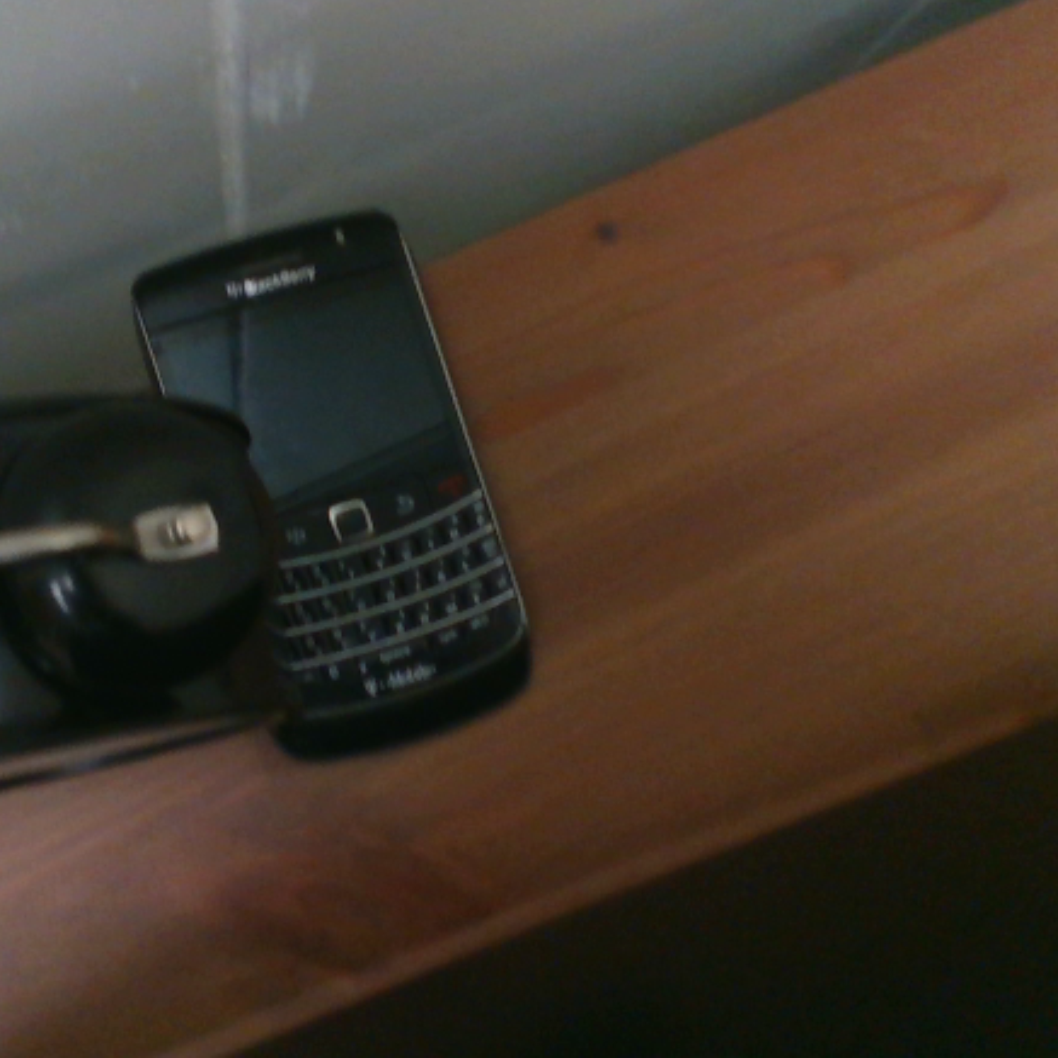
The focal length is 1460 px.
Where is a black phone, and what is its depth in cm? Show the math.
Position in the image: (299, 330)
Opposite edges: (256, 237), (416, 733)
Apparent size = sqrt((416 - 256)**2 + (733 - 237)**2) = 521 px
Real size ~ 9.7 cm
Depth = focal length * real size / apparent size = 1460 * 9.7 / 521 = 27.2 cm
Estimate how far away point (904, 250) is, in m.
0.295
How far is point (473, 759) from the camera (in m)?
0.275
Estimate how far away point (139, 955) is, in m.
0.265
